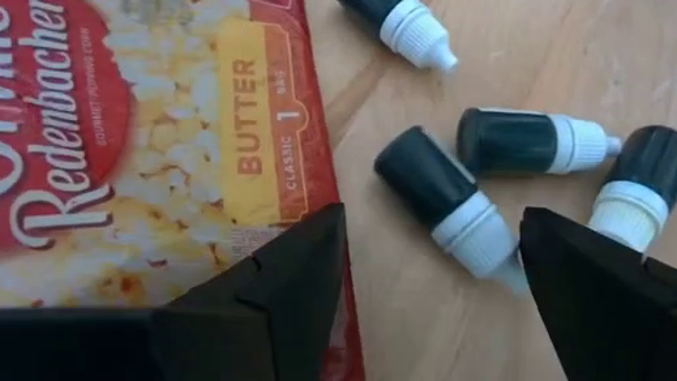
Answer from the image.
Is the red butter popcorn packet near (x=114, y=119) sitting left or right of the fingertips?
left
what depth is the red butter popcorn packet near (x=114, y=119) at
I need it in centimetres. Number only.
9.5
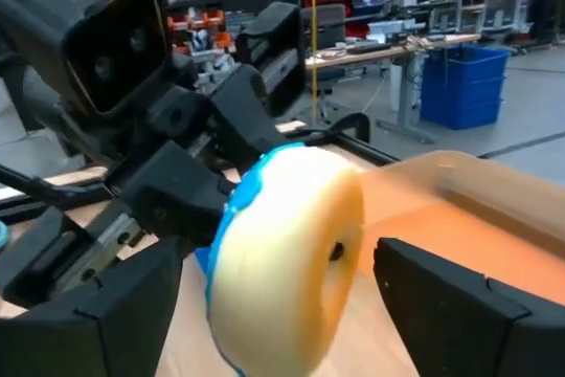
what depth is the pale underside near (x=289, y=251) at
I need it in centimetres. Number only.
8.1
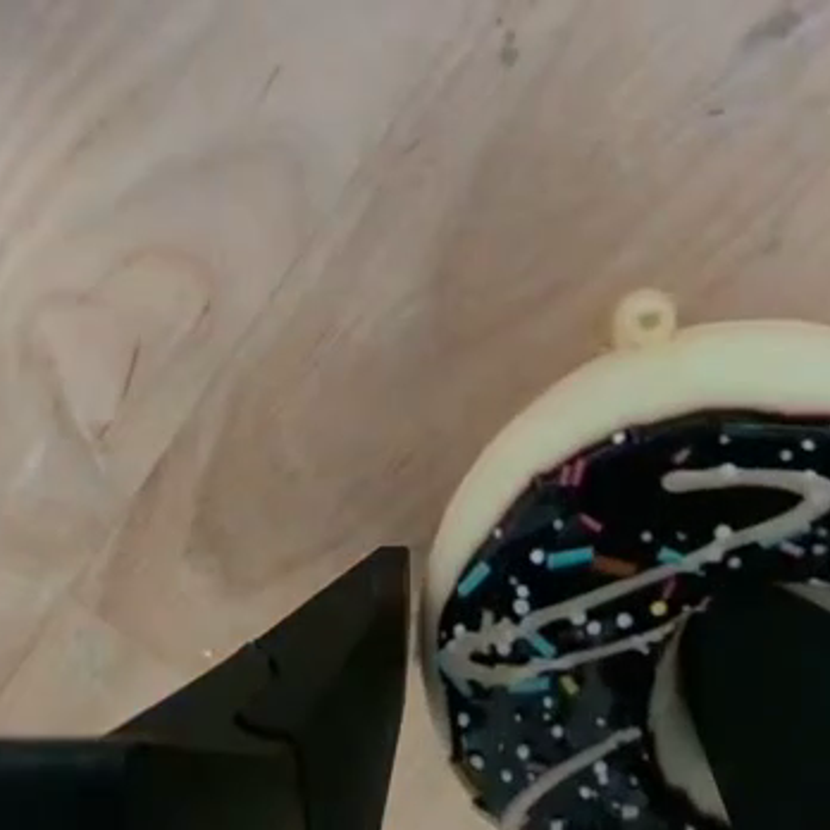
what depth is the chocolate donut near (x=783, y=542) at
I need it in centimetres. Number only.
8.2
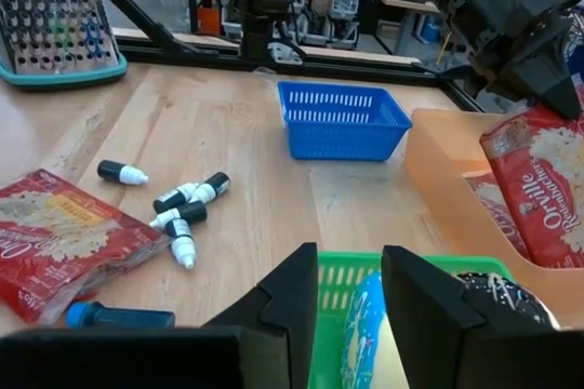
what depth is the popcorn bag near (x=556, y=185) at
I need it in centimetres. Number only.
29.8
